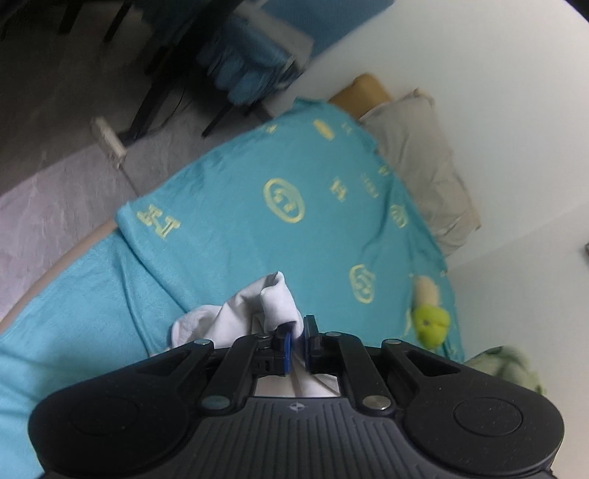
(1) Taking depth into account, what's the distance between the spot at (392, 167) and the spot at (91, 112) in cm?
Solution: 108.4
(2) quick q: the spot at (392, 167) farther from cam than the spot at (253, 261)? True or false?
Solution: true
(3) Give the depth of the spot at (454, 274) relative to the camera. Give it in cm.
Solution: 137.2
